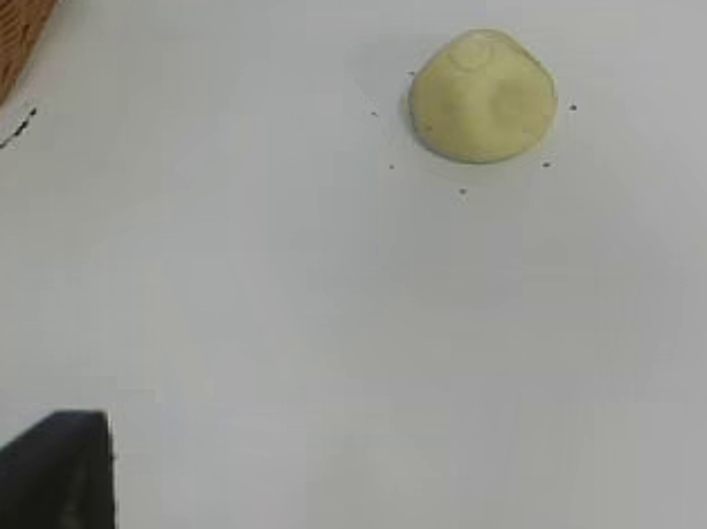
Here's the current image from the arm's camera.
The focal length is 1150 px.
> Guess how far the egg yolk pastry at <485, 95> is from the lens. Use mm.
Around 462 mm.
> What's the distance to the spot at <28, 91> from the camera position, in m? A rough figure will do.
Around 0.53 m.
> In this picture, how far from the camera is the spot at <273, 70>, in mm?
Around 527 mm.
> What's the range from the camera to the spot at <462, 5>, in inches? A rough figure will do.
Around 22 in.
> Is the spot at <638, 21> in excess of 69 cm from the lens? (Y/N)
N.
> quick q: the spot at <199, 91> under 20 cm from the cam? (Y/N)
N.
